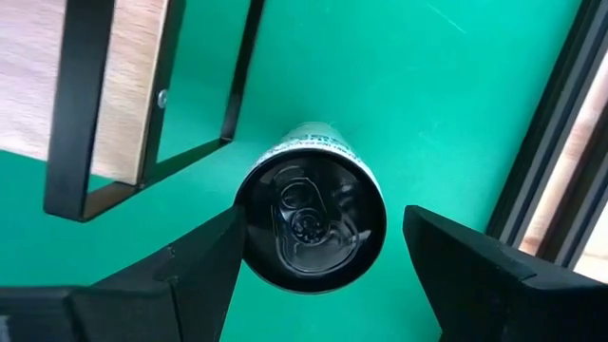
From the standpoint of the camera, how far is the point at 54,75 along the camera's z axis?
115 mm

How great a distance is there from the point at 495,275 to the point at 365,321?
0.892ft

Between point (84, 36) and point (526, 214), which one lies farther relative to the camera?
point (526, 214)

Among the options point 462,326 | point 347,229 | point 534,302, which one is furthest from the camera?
point 347,229

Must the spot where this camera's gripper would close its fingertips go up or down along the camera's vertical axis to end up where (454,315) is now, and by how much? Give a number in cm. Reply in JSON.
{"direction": "down", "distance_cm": 2.0}

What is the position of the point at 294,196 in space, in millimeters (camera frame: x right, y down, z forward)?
(-3, 10, 107)

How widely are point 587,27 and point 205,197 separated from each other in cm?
34.1

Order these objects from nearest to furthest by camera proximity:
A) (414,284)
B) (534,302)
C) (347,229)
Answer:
1. (534,302)
2. (347,229)
3. (414,284)

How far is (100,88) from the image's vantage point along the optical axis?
0.255 ft

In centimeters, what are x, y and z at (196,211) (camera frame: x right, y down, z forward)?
(-9.7, 4.0, 28.1)

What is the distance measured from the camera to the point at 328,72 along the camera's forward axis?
0.254 m

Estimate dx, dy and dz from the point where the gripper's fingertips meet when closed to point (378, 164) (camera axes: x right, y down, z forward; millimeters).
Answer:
(56, -21, 161)

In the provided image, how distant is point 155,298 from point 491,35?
0.295 m

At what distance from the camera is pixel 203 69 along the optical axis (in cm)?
25.5

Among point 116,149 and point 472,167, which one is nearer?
point 116,149

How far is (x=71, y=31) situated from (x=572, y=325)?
0.119m

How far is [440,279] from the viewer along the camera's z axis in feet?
0.280

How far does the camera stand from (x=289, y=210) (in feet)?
0.351

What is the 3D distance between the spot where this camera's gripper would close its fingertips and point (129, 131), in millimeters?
83

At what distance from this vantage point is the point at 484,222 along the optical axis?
280mm

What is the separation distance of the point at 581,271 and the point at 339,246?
302 mm

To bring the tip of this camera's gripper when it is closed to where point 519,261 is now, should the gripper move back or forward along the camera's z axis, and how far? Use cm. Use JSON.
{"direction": "back", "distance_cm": 4.3}

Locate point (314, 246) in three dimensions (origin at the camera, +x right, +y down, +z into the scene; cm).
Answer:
(0.4, 2.7, 10.7)

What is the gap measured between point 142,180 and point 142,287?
0.254ft

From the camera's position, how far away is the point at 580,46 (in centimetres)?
23.9

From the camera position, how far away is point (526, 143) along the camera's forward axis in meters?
0.262

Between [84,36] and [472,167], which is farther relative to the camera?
[472,167]
